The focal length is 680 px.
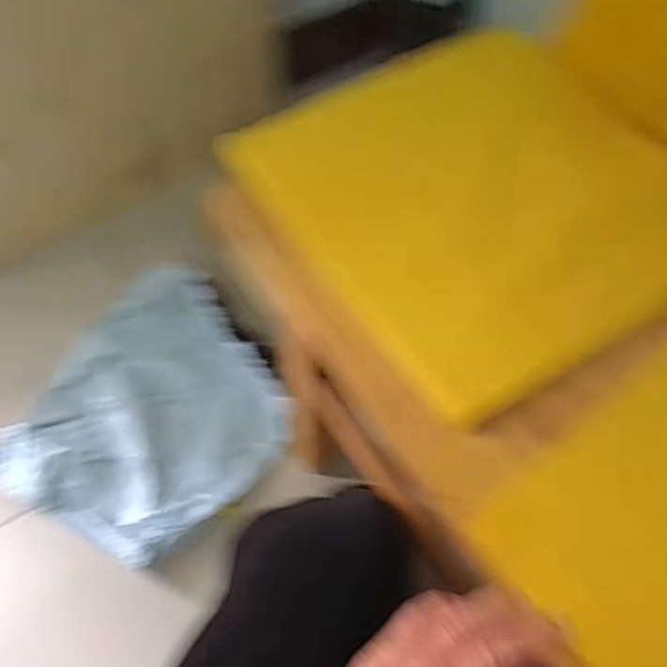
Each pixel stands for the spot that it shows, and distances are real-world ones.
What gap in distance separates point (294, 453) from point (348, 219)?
0.47m

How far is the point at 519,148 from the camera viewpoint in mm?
612

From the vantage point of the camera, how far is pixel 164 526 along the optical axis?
0.86 meters

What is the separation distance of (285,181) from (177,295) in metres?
0.52

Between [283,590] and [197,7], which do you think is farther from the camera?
[197,7]

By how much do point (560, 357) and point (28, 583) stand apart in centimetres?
75.0

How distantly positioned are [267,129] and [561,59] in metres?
0.27

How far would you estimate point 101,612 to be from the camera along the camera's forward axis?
86.6cm

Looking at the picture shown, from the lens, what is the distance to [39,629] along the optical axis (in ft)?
2.78

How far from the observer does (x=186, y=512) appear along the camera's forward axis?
879mm

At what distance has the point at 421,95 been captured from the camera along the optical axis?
0.63 meters

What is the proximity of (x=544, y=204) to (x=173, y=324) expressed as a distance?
610mm

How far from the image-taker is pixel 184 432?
0.95 m

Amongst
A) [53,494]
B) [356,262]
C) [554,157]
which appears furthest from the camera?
[53,494]

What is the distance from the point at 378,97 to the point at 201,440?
519 millimetres

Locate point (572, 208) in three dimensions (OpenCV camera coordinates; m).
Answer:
(0.192, -0.095, 0.579)

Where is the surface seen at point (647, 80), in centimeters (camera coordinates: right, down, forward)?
(25.3, -19.6, 59.9)

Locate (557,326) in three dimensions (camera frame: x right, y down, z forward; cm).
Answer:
(16.3, -0.1, 50.7)

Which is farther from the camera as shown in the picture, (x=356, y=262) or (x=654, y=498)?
(x=356, y=262)

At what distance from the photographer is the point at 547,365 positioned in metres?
0.49

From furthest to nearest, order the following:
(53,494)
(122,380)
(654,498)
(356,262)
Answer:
(122,380) > (53,494) > (356,262) > (654,498)

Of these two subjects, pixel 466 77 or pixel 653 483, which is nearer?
pixel 653 483

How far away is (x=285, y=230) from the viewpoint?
55.9cm
